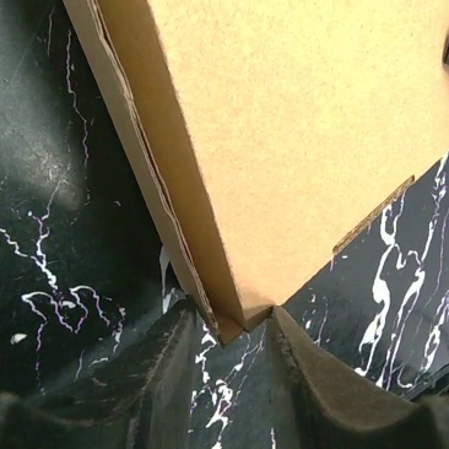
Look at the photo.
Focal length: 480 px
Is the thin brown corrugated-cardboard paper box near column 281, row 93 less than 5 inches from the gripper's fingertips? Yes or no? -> Yes.
